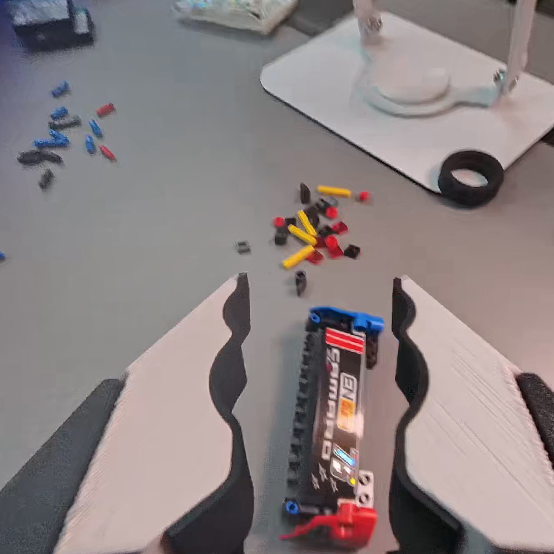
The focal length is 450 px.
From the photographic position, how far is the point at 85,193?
13.80 inches

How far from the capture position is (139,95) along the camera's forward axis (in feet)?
1.375

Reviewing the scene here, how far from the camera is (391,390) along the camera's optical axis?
23.2 cm

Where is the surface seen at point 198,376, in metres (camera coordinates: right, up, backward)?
(-0.015, -0.021, -0.093)

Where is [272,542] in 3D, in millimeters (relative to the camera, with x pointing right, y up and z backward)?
(-1, -123, -195)

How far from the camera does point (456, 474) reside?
0.066 m

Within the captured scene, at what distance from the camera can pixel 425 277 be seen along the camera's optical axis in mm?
275

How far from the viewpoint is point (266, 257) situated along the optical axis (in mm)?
297

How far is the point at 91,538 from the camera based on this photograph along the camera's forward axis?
6.3 centimetres

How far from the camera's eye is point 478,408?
3.11 inches

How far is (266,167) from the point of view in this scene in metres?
0.351

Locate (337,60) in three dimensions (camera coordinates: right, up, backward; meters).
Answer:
(0.059, 0.191, -0.422)
